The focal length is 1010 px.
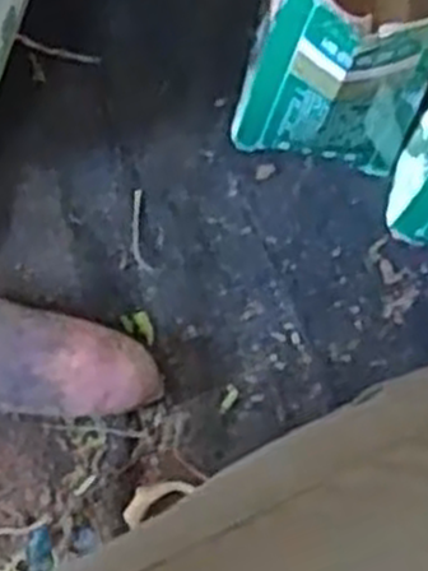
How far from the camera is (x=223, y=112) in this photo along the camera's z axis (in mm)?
845

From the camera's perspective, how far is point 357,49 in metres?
0.625

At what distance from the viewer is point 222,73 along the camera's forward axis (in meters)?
0.850

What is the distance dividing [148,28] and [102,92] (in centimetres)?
7.3

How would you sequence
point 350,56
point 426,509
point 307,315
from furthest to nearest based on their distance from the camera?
point 307,315
point 350,56
point 426,509

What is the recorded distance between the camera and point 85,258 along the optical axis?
0.802 meters

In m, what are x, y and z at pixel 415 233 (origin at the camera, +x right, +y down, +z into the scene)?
(0.158, -0.042, 0.816)

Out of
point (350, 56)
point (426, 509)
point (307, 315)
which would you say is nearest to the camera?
point (426, 509)

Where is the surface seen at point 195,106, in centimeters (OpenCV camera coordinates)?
(-1.5, -15.0, 84.4)

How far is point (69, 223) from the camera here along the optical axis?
80.7 cm

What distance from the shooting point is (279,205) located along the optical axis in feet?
2.736

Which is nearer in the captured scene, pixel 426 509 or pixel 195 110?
pixel 426 509

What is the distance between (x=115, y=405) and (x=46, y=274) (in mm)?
131

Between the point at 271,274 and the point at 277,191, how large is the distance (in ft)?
0.232

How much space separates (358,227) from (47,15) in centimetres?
31.4

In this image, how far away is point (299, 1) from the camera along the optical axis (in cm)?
63.3

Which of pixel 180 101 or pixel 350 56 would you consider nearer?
pixel 350 56

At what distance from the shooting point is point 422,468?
1.209ft

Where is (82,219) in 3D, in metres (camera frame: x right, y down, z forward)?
(-0.106, -0.052, 0.809)

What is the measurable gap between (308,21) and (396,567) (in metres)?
0.382

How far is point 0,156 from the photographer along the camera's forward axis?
80.4 centimetres

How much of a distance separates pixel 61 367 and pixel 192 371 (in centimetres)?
11.7

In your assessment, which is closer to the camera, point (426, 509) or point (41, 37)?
point (426, 509)
